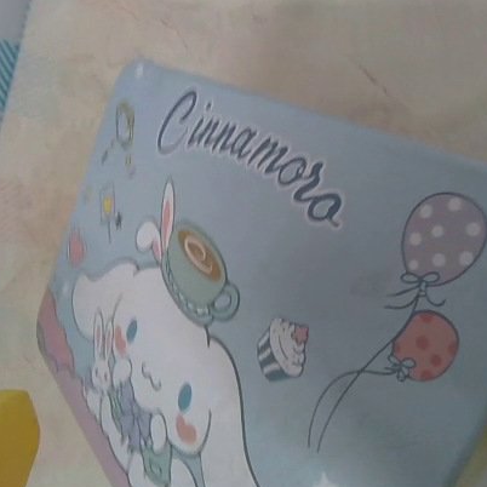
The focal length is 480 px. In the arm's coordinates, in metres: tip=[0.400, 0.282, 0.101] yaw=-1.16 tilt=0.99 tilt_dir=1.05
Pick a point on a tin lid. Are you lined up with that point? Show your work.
Tin lid: at (343, 305)
Going straight down, the gripper lands at: (307, 408)
Offset right in the picture ≈ 0.011 m
Offset up in the picture ≈ 0.021 m
Picture right, in the arm's axes = (cos(yaw), sin(yaw)) = (cos(-1.16), sin(-1.16)) = (0.399, -0.917)
Picture up, in the arm's axes = (-sin(yaw), cos(yaw)) = (0.917, 0.399)
Move = offset right * picture right + offset up * picture up = 0.011 * (0.399, -0.917) + 0.021 * (0.917, 0.399) = (0.024, -0.002) m
New position = tip + move = (0.400, 0.282) + (0.024, -0.002) = (0.424, 0.280) m
Length of the move = sqrt(0.024^2 + (-0.002)^2) = 0.024 m
Lined up (within 0.02 m)? 0.024 >= 0.02, so no
